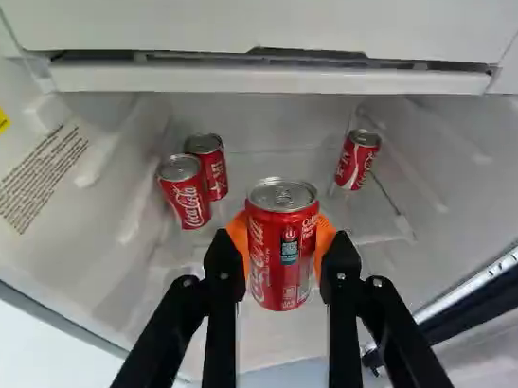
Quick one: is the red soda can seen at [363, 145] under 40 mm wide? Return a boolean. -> False
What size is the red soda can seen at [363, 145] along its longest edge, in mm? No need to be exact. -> 113 mm.
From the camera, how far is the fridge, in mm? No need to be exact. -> 126 mm.
